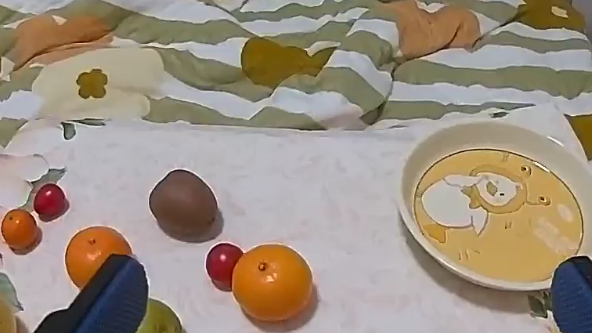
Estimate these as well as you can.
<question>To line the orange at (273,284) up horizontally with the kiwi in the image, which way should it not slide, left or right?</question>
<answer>Right.</answer>
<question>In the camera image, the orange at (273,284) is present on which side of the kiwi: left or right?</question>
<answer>Right.</answer>
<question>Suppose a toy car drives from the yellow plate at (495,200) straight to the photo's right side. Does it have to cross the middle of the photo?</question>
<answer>No.</answer>
